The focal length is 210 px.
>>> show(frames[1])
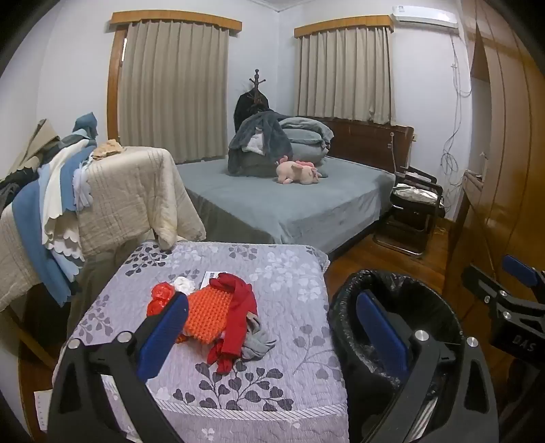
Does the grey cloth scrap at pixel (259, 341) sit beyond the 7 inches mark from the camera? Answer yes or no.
yes
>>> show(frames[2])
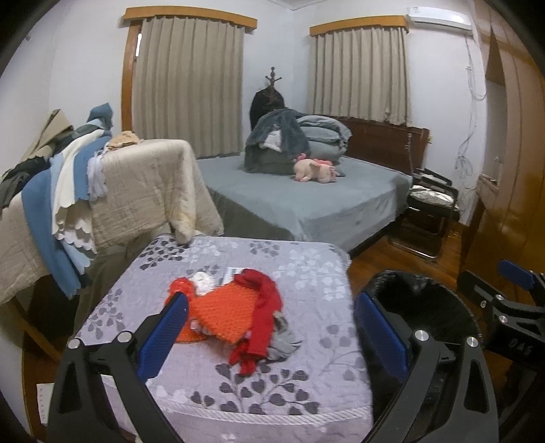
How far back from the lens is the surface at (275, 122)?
56.9 inches
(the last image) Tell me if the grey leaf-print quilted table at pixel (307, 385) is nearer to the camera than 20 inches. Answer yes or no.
yes
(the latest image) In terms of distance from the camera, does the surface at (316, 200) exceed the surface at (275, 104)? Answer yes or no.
no
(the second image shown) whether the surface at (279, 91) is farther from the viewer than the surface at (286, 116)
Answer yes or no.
yes
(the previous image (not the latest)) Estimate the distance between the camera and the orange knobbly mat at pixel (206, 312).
12.7 inches
